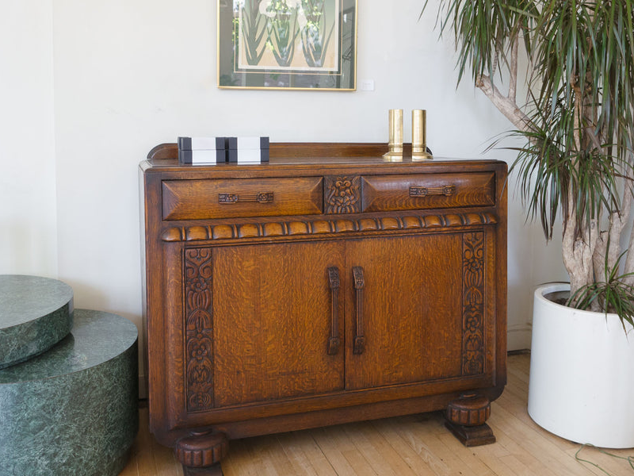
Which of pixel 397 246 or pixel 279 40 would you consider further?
pixel 279 40

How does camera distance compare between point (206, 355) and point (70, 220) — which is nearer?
point (206, 355)

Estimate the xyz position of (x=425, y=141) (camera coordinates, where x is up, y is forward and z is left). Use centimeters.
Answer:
(35, 237, -40)

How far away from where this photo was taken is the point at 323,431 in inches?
88.1

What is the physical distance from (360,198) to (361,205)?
0.9 inches

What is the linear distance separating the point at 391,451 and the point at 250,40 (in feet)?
4.97

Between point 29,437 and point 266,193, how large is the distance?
2.98 ft

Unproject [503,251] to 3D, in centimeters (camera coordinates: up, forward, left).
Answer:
(-4, 214, -62)

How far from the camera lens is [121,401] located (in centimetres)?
188

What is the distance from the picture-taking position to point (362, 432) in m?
2.23

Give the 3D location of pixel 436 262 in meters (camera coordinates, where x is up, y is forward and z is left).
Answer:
(-0.08, 2.07, -0.38)

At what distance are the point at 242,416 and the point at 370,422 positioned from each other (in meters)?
0.58

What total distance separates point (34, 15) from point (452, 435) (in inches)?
79.6

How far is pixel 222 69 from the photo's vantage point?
92.3 inches

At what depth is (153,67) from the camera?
7.51ft

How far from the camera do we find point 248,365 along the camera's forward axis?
6.23 ft

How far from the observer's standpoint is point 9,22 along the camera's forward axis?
7.10 feet

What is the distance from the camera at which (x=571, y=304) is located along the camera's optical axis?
2196 mm

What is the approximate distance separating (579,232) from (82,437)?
1.68 meters

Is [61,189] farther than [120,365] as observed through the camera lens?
Yes

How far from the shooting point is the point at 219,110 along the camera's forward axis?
2.38 m
